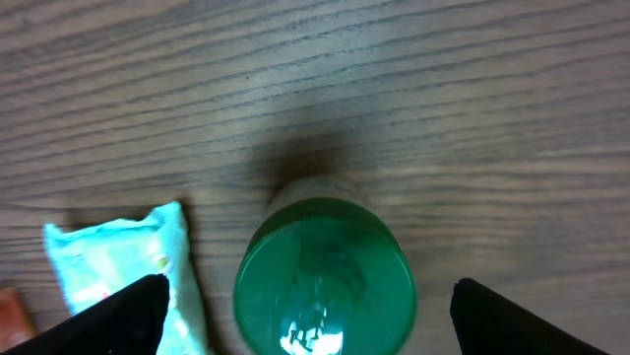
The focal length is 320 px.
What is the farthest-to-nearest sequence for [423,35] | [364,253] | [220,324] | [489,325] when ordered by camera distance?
[220,324], [423,35], [364,253], [489,325]

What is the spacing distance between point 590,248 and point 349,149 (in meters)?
0.162

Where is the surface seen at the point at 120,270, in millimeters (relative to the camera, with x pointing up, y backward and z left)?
(-51, -171, 104)

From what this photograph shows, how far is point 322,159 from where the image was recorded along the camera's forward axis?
0.188m

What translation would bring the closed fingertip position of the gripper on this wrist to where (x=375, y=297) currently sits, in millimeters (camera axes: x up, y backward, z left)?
(-6, -12, -21)

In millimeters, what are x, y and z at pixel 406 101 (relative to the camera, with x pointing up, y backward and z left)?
(43, -182, -53)

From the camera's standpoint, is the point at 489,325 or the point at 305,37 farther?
the point at 305,37

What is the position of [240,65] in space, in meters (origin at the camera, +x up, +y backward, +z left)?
(0.062, -0.179, 0.040)

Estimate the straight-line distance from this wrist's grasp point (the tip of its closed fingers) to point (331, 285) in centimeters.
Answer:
1.2

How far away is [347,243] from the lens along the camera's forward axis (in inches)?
4.13

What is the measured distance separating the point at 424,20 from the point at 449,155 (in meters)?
0.077

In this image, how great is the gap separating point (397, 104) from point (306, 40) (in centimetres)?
6.2

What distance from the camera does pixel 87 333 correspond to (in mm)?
63

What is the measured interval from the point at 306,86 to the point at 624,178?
7.71 inches

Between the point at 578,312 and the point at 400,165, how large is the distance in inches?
5.98

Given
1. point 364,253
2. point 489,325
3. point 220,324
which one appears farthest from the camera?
point 220,324

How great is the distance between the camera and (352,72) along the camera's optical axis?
179 millimetres

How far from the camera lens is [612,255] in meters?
0.196

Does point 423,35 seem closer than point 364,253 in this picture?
No

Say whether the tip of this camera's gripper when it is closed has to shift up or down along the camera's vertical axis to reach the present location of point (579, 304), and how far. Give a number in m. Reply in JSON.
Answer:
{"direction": "down", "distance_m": 0.047}

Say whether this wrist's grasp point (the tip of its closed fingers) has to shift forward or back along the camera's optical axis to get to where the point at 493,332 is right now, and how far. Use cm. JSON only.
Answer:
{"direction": "back", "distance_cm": 2.1}

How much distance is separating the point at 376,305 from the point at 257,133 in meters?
0.117

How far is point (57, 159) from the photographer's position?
0.189 metres

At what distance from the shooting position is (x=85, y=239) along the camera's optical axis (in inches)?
6.69

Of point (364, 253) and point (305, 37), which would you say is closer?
point (364, 253)

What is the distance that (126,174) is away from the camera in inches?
7.50

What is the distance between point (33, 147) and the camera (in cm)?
18.8
